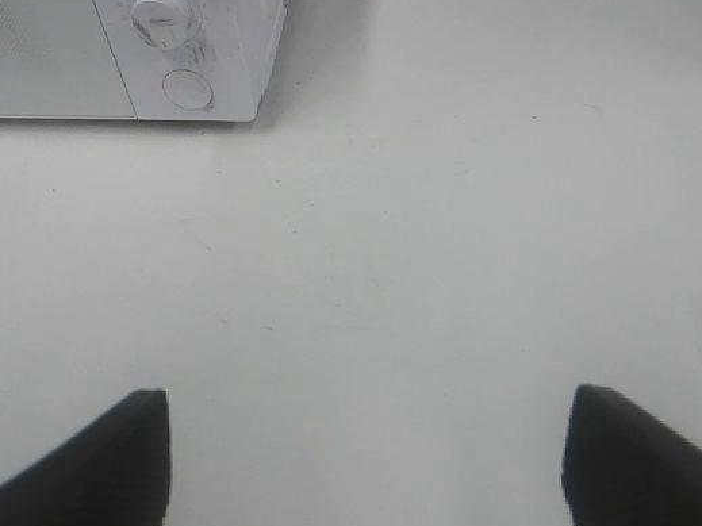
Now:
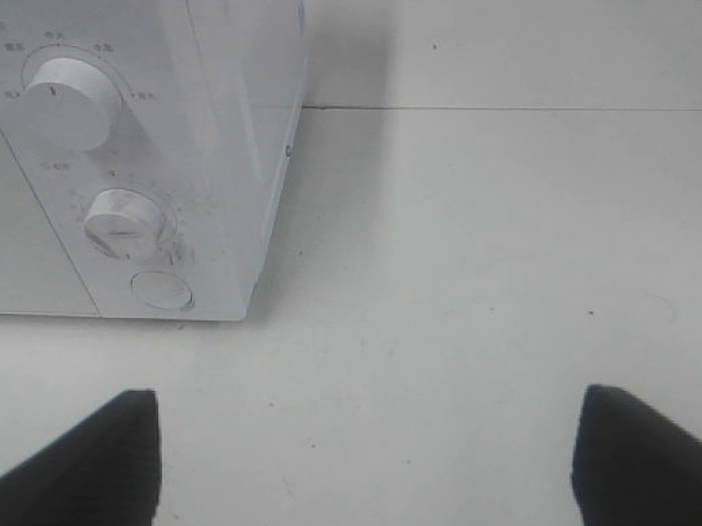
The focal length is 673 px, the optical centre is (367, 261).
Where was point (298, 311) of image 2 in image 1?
[297, 122]
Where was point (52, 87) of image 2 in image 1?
out of view
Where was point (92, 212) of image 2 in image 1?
[138, 1]
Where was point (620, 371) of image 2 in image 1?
[554, 155]
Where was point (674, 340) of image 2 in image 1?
[599, 135]
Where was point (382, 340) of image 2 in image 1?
[365, 139]
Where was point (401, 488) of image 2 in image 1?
[379, 230]
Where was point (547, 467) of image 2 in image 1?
[492, 215]
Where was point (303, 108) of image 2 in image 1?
out of view
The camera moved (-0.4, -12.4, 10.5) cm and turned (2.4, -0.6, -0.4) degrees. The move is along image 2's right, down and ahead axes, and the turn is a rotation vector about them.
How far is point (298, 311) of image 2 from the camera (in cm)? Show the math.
Match in image 1: (297, 122)
Lens distortion: small
Corrected for the turn = (297, 122) rotated by (-2.4, 0.6, 0.4) degrees = (305, 151)
Parallax in y = 151 − 311 = -160 px
Pixels from centre = 151 − 261 = -110 px
Depth = (focal length × move down − pixels from centre × move ahead) ÷ parallax = (673 × (-12.4) − (-110) × 10.5) ÷ (-160) = (-8345.2 − (-1155)) ÷ (-160) = -7190.2 ÷ (-160) = 44.9 cm
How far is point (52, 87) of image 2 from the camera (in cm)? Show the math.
Match in image 1: out of view, so can't triangulate
Estimated depth ≈ 27.9 cm
